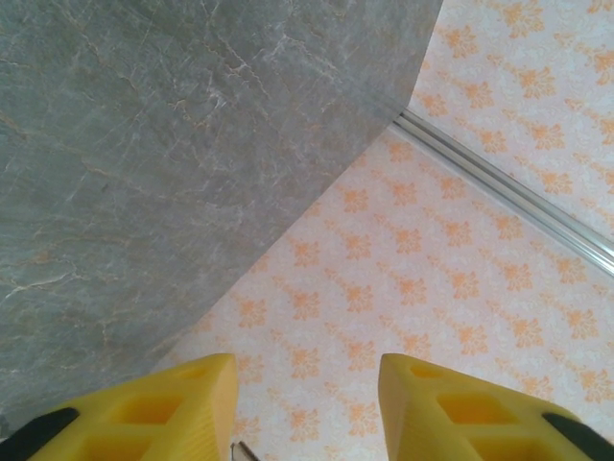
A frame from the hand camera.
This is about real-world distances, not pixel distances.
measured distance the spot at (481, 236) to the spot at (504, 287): 98 millimeters
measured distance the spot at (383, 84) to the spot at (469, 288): 376 millimeters
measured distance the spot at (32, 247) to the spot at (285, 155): 267 millimeters
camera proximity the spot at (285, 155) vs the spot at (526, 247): The spot at (285, 155)
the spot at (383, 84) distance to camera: 532 millimeters
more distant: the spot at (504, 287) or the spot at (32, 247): The spot at (504, 287)
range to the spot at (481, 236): 690 millimeters
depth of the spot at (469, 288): 657 millimeters
